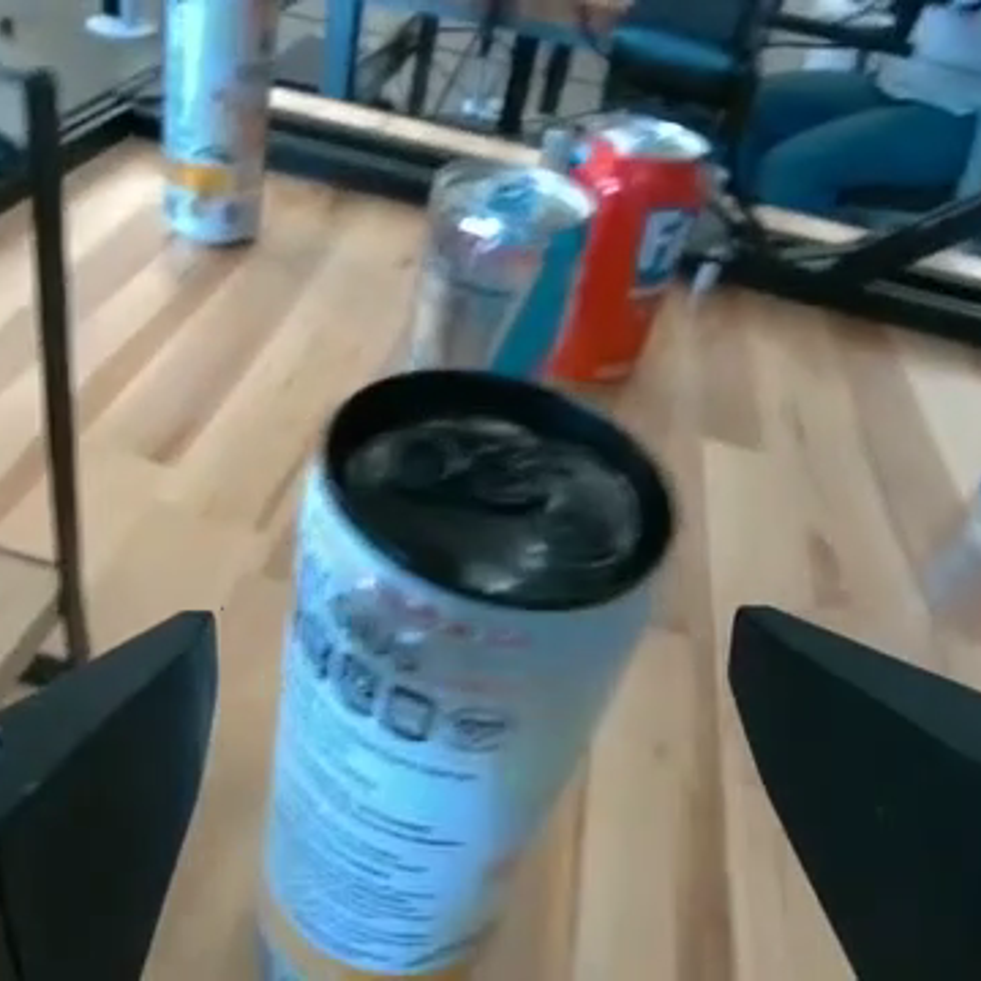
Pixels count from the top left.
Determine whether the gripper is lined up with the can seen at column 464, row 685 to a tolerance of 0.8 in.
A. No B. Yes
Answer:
B. Yes
